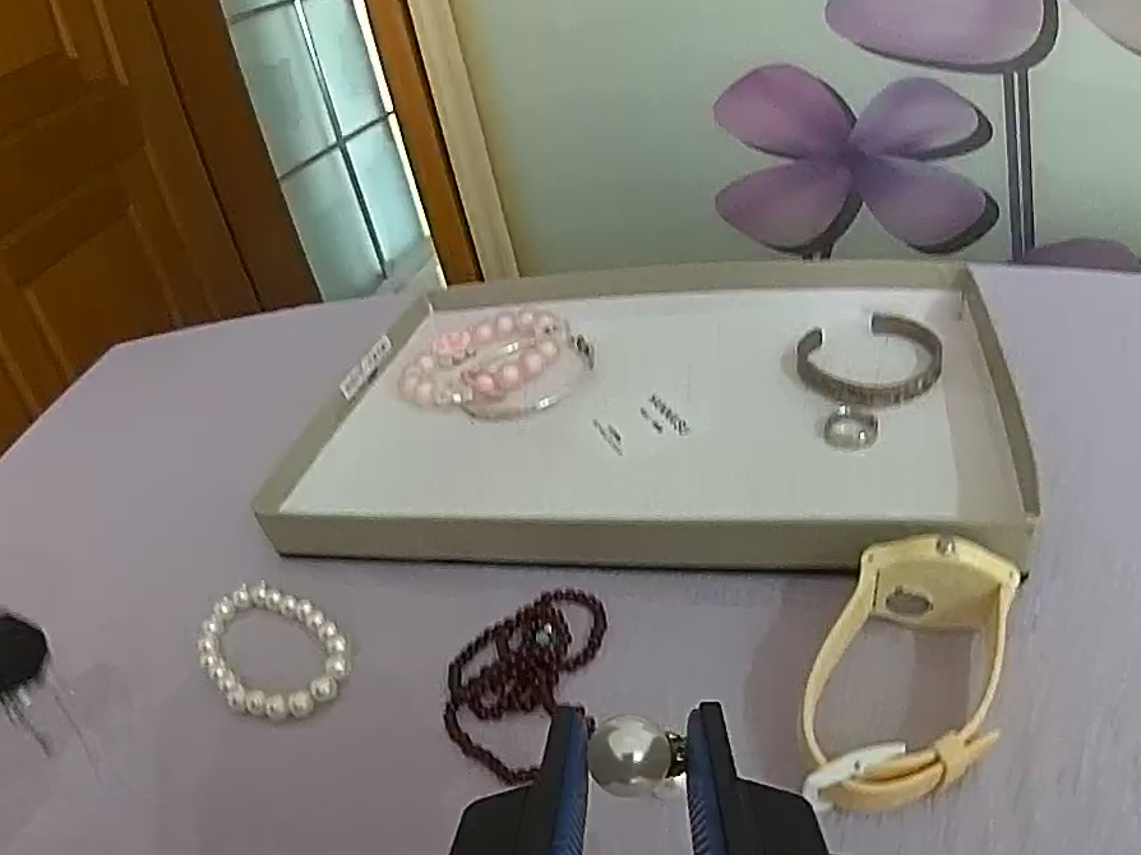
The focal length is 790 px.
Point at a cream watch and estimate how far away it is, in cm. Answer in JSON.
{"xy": [933, 582], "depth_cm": 21.5}
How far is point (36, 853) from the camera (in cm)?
21.6
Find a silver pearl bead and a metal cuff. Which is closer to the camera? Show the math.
Silver pearl bead: pixel (628, 749), depth ≈ 12.2 cm
Metal cuff: pixel (919, 334), depth ≈ 34.7 cm
Depths: 12.2 < 34.7
Answer: silver pearl bead
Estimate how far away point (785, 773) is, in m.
0.21
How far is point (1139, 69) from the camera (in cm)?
53.0
